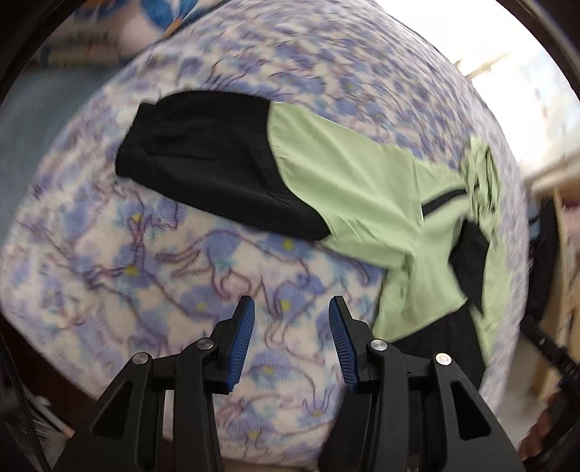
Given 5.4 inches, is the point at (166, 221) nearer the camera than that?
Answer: no
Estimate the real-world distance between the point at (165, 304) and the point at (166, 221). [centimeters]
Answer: approx. 8.8 centimeters
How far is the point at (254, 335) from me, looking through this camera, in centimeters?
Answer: approx. 22.6 centimeters
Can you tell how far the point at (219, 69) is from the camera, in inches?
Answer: approx. 10.7 inches
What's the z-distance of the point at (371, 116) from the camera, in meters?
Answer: approx. 0.364 meters
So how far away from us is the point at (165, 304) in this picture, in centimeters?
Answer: approx. 20.0 centimeters
